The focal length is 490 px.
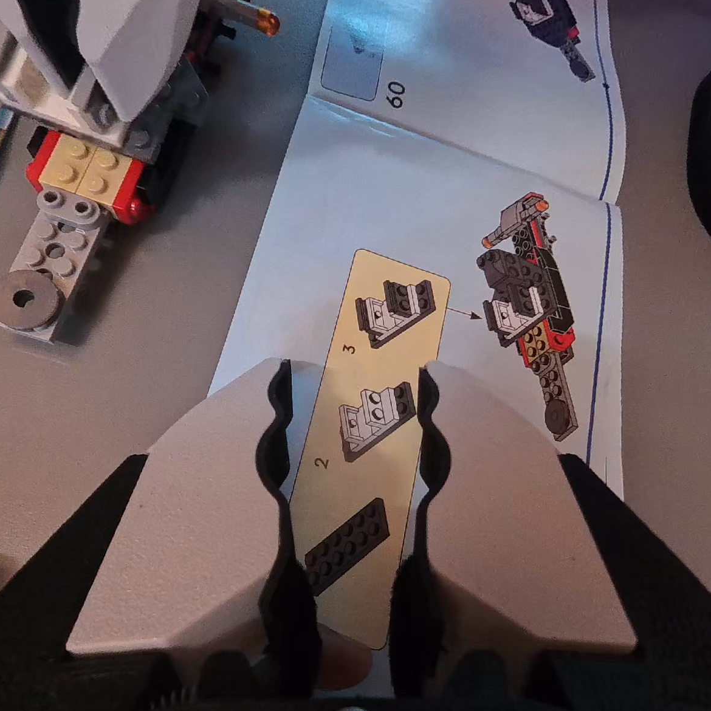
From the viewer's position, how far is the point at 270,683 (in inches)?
4.48

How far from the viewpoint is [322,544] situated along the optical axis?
0.130 meters

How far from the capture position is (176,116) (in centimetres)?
15.5

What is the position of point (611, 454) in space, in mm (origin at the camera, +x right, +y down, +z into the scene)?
(85, 34, 160)

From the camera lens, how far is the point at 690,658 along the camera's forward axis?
0.056 metres

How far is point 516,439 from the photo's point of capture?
0.095 m

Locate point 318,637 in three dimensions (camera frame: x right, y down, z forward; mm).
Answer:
(-10, 74, 120)

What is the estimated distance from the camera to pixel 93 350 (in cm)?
13.7

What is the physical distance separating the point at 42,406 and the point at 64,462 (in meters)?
0.016

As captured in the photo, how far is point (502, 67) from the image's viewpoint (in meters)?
0.215

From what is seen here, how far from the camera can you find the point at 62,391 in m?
0.131

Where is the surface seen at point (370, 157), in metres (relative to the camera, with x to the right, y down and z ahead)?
(0.006, -0.068, 0.182)

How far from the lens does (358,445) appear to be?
142 millimetres
